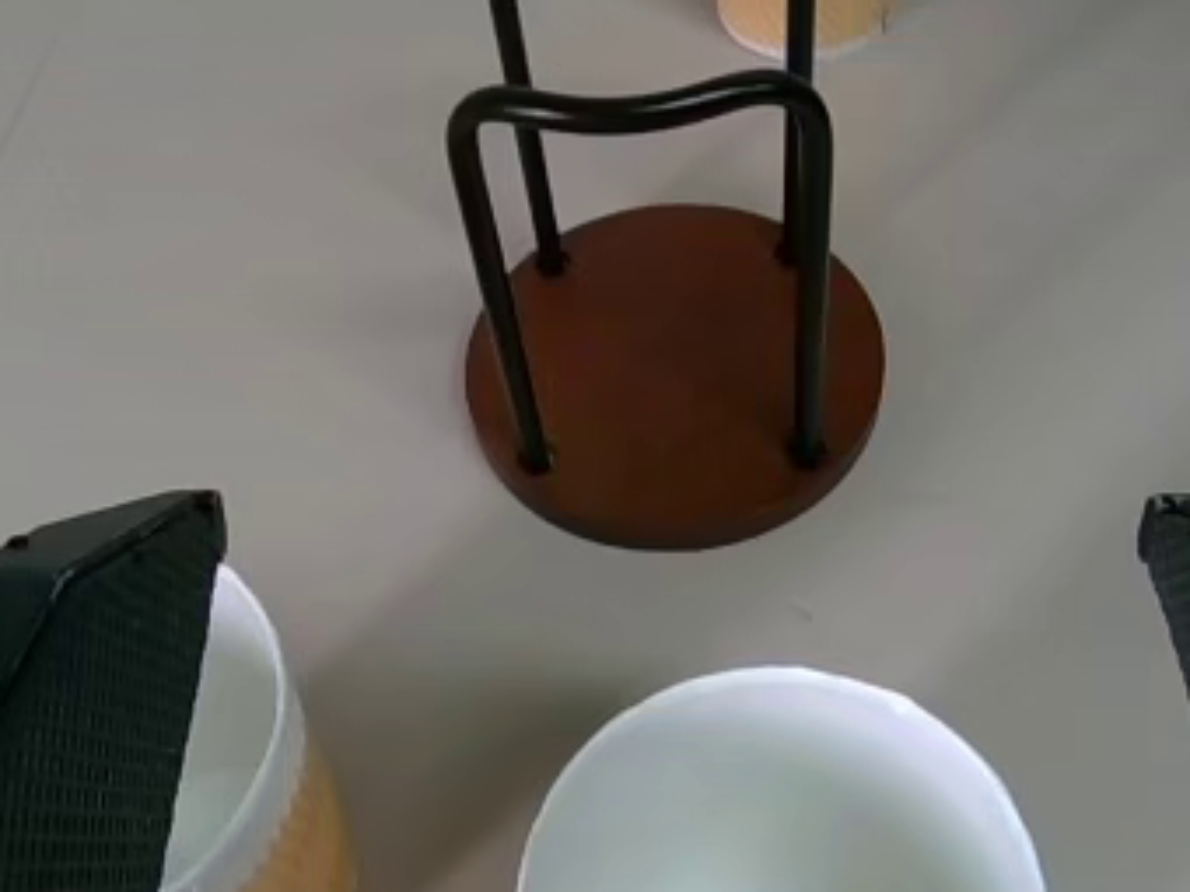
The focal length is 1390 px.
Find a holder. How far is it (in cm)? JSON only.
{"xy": [708, 341], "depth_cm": 35.0}
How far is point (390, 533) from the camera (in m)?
0.34
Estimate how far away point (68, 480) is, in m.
0.36
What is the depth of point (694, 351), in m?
0.35
